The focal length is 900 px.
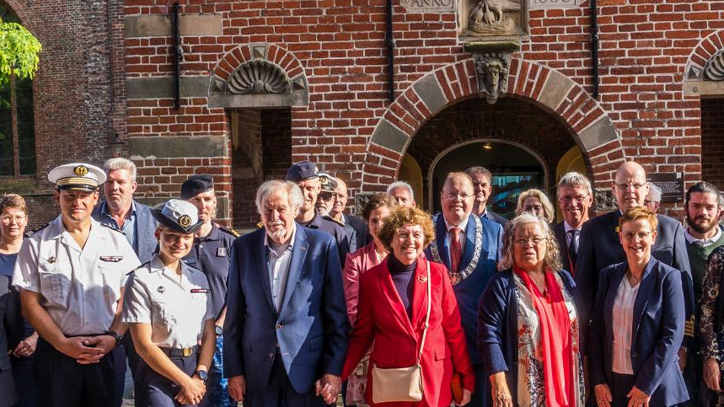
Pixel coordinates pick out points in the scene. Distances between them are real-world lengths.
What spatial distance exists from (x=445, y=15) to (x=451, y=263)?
529cm

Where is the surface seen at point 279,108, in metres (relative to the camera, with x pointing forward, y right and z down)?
(11.64, -1.05, -1.22)

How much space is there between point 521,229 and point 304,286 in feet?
3.74

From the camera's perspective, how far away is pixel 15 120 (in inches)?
914

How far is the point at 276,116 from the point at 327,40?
11.5 ft

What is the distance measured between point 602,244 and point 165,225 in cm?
247

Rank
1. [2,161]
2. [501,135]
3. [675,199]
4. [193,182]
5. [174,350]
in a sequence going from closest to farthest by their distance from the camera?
[174,350], [193,182], [675,199], [501,135], [2,161]

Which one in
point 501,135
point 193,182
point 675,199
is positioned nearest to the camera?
point 193,182

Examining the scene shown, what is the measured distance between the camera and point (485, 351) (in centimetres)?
450

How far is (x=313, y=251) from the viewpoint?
4.70 metres

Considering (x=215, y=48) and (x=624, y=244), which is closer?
(x=624, y=244)

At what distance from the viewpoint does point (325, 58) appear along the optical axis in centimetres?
1062

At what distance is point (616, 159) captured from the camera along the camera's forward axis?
10.2m

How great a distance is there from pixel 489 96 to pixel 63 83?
588 inches

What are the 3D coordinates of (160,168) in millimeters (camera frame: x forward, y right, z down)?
(10887, -2397, -409)

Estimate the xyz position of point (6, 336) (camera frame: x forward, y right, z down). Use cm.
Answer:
(481, -187, 70)

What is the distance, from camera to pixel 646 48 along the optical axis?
10.2 m

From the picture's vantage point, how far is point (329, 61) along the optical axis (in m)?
10.6

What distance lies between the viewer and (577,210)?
226 inches

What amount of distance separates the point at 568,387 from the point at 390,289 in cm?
103

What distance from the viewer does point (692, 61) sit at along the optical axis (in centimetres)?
1007

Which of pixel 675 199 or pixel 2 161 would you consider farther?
pixel 2 161
